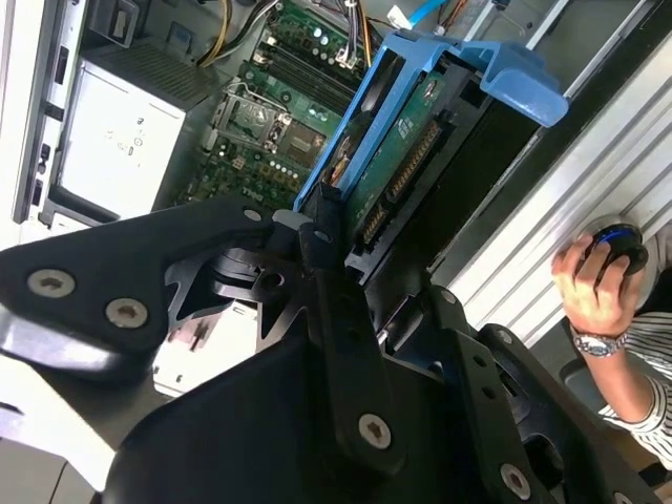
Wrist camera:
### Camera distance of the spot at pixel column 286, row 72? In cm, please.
42.2 cm

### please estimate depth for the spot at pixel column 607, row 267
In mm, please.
492 mm

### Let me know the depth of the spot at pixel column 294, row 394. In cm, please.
7.2 cm

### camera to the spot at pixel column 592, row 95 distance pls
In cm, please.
28.4 cm

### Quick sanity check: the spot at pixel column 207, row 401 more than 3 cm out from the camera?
yes

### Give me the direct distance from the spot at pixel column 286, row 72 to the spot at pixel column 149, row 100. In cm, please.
15.8 cm

